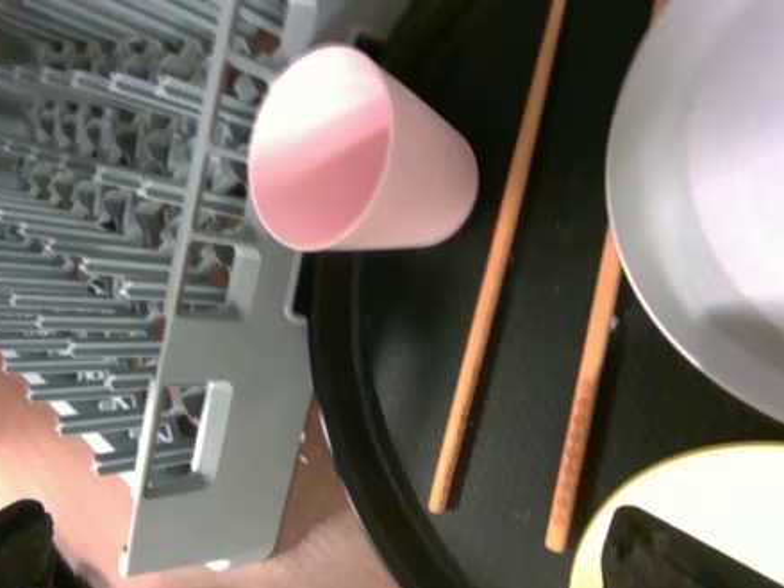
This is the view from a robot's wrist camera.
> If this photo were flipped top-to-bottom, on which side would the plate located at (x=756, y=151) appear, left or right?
Right.
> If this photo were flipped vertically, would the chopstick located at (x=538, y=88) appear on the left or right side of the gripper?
Right.
